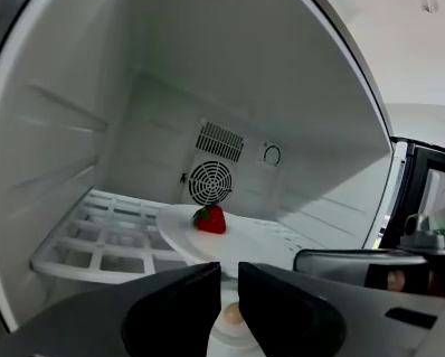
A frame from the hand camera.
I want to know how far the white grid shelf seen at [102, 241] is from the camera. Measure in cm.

11.0 cm

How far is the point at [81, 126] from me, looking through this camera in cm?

10.4 cm

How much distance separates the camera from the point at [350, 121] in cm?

17.4 cm

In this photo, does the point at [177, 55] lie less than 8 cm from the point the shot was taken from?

No

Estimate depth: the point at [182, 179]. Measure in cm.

26.7 cm

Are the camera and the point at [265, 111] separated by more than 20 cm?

Yes

